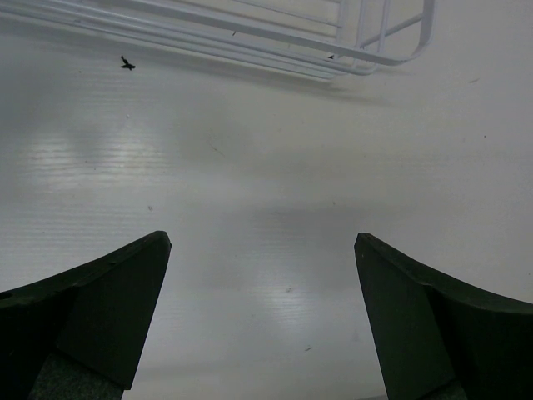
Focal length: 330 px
The dish rack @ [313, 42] lies roughly 0.11 metres from the fingertips.
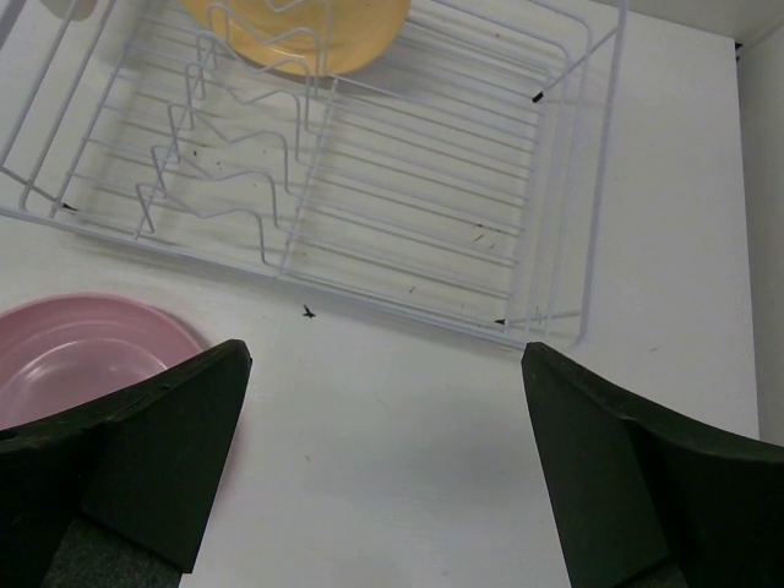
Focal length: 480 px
The pink plate @ [71, 349] lies roughly 0.31 metres from the fingertips.
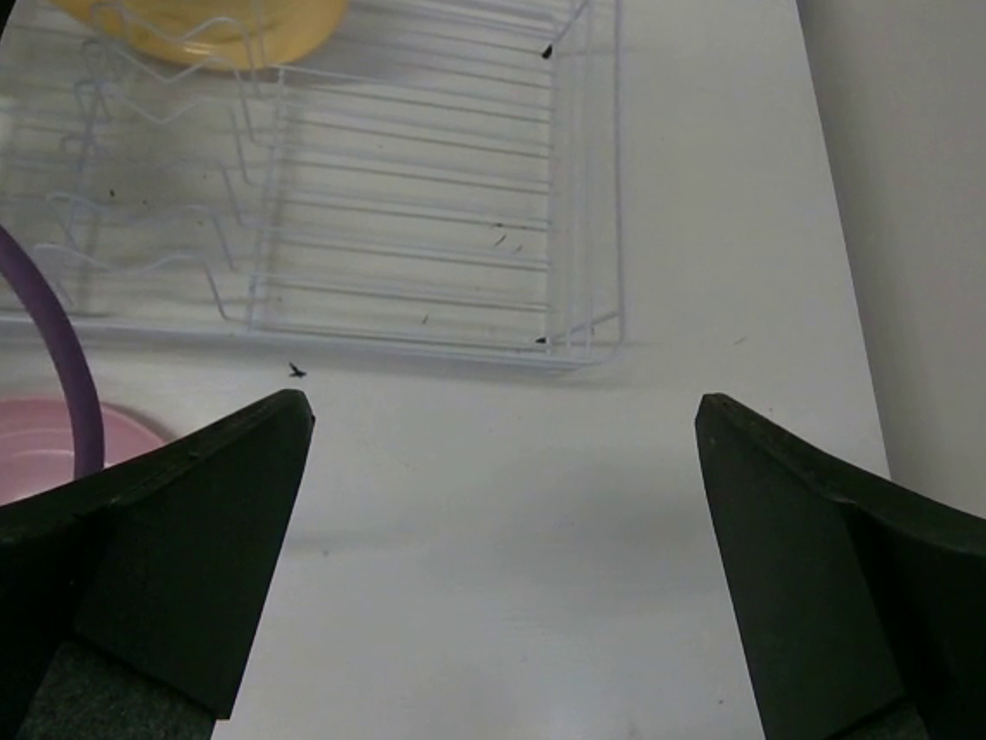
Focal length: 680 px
The dish rack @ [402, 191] lies roughly 0.36 metres from the fingertips.
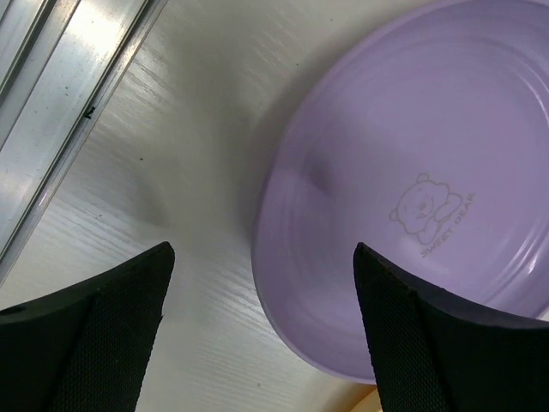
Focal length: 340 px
The purple plate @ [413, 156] lies roughly 0.09 metres from the fingertips.
